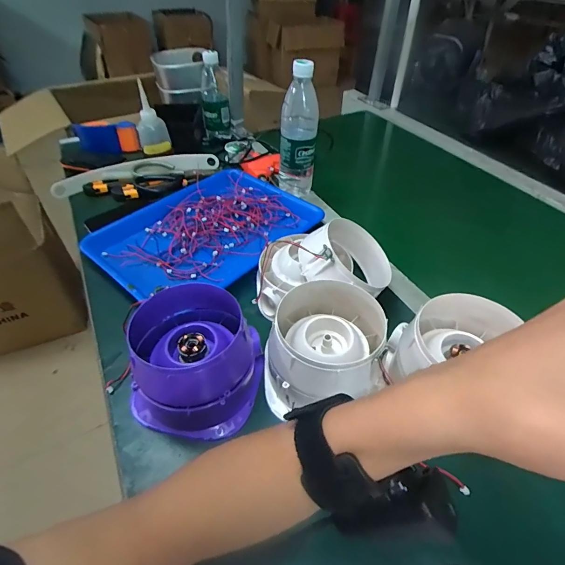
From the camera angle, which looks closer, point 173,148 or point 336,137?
point 173,148

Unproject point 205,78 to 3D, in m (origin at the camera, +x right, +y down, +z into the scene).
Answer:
(-0.167, -0.444, 0.792)

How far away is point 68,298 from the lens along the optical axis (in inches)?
51.51

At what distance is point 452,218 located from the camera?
3.607 ft

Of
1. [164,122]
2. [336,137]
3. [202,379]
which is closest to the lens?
[202,379]

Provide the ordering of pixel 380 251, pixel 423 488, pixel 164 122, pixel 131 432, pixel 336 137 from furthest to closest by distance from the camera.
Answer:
pixel 336 137, pixel 164 122, pixel 380 251, pixel 131 432, pixel 423 488

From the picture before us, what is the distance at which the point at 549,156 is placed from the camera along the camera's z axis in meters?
0.729

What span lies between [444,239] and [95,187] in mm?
970

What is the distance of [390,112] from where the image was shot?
1.060m

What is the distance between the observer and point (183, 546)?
0.237m

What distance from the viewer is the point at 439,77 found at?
1043 millimetres

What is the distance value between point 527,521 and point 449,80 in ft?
3.548

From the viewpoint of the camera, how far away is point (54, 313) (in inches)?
51.12

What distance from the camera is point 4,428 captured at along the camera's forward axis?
117.1 cm

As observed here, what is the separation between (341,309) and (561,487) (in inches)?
10.81

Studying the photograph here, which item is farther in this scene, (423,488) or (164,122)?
(164,122)

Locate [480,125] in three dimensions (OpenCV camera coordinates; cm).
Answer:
(45.6, -36.1, 83.7)

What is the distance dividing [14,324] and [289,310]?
1.244m

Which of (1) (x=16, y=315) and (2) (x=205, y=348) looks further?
(1) (x=16, y=315)

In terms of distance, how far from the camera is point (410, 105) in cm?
109.6

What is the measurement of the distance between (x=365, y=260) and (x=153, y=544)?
1.326ft

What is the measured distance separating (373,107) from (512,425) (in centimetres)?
111.4

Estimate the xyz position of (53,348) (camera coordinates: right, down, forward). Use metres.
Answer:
(-0.846, 0.246, 1.348)
